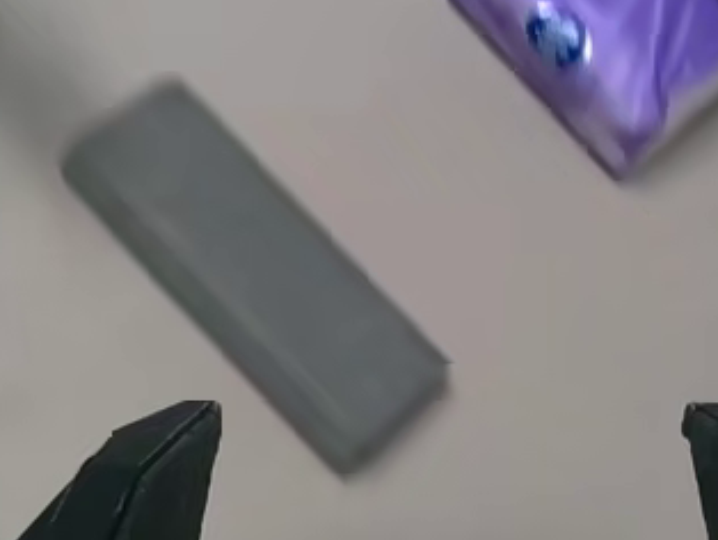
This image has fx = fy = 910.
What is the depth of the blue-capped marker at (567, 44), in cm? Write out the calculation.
Real span ≈ 3.2 cm
Edges: (532, 10), (586, 63)
Span in pixels = √((586 - 532)² + (63 - 10)²) = 76 px
Distance from the camera = focal length × real span / span in pixels = 910 × 3.2 / 76 = 38.3 cm
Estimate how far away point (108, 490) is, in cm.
9.6
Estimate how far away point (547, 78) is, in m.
0.389
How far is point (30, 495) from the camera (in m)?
0.303
